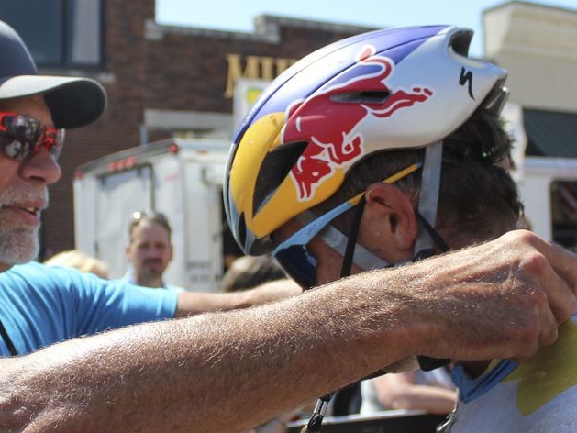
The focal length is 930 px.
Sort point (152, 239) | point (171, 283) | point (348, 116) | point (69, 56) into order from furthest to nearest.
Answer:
point (69, 56) > point (171, 283) > point (152, 239) > point (348, 116)

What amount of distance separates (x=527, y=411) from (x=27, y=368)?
0.76 meters

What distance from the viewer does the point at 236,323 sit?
51.3 inches

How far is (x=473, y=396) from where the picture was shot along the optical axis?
1.65m

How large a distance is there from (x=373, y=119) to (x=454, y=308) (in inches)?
18.9

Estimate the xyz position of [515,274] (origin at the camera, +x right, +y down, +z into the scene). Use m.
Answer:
(0.33, 0.08, 1.35)

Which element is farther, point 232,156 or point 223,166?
point 223,166

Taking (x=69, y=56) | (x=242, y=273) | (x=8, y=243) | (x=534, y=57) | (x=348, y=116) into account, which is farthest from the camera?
(x=534, y=57)

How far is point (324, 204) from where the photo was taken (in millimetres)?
1737

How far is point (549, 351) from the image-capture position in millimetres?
1518

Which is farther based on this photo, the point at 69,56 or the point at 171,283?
the point at 69,56

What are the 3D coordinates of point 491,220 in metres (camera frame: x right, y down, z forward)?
(0.37, 0.01, 1.72)

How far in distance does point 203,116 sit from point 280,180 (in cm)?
1637

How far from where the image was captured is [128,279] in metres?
6.71

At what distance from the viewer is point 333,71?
178 centimetres

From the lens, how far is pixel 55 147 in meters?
2.35

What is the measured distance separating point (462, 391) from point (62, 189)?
1499 centimetres

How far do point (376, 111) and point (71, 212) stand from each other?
1488cm

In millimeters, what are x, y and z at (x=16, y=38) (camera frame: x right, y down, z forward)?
(-664, -435, 2263)

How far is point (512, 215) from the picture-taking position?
5.73ft

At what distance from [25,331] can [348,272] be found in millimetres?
1044

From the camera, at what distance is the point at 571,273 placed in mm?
1424

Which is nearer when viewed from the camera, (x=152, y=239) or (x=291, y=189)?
(x=291, y=189)
